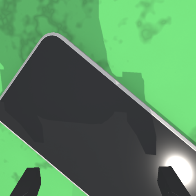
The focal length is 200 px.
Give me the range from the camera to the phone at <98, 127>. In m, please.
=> 0.124 m
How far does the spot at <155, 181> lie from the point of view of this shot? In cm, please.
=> 12.5 cm
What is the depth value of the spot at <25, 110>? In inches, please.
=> 5.1 in
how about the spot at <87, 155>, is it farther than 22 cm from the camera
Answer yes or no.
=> no
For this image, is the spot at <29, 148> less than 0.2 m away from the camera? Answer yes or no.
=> yes
